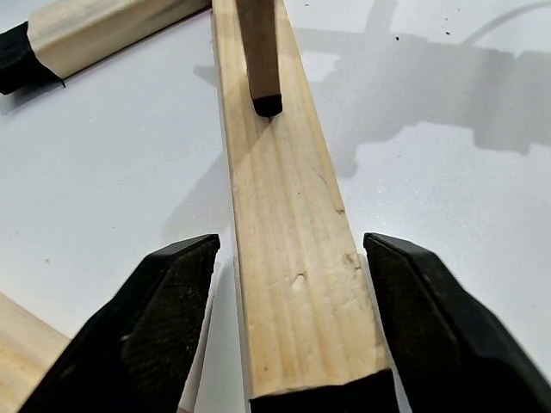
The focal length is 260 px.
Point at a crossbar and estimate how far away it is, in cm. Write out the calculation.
Pixel: (257, 52)
Edges: (245, 59), (277, 57)
Apparent size = √((277 − 245)² + (59 − 57)²) = 32 px
True size ≈ 1.2 cm
Depth = focal length × true size / apparent size = 260 × 1.2 / 32 = 9.8 cm
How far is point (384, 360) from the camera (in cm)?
7.1
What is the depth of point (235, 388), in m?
0.092
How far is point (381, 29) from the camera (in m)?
0.158
